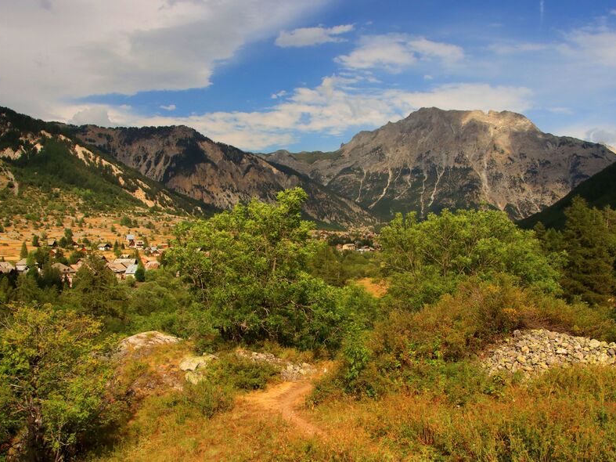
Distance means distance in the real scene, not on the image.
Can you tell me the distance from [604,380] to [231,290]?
1574cm

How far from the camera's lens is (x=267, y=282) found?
21034 millimetres

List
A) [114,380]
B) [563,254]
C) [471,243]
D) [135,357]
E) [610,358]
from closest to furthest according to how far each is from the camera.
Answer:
[610,358] → [114,380] → [135,357] → [471,243] → [563,254]

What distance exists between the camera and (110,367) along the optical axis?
1451 centimetres

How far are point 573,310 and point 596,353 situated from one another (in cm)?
359

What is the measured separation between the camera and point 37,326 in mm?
12641

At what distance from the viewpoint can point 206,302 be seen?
2311cm

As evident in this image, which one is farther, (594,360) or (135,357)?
(135,357)

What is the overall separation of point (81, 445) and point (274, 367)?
8.58 metres

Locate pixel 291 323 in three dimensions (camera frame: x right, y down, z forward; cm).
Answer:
(-102, 576, 2266)

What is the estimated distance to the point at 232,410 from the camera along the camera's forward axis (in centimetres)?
1516

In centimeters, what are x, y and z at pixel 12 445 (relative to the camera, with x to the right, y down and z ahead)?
(-1065, 775, 1315)

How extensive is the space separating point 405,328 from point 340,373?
3.26 metres

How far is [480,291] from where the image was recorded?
17.4 meters

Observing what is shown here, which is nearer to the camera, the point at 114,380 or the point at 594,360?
the point at 594,360

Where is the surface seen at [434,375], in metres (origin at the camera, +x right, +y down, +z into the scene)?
(4.28, 4.92, 12.29)

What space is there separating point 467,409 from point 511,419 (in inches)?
60.9

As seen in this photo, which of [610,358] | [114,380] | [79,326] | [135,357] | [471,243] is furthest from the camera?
[471,243]

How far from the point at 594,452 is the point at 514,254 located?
24983mm

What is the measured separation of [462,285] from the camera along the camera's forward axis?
846 inches

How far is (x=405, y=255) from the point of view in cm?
3323

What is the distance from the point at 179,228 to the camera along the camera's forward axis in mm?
21927

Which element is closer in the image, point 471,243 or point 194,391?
point 194,391
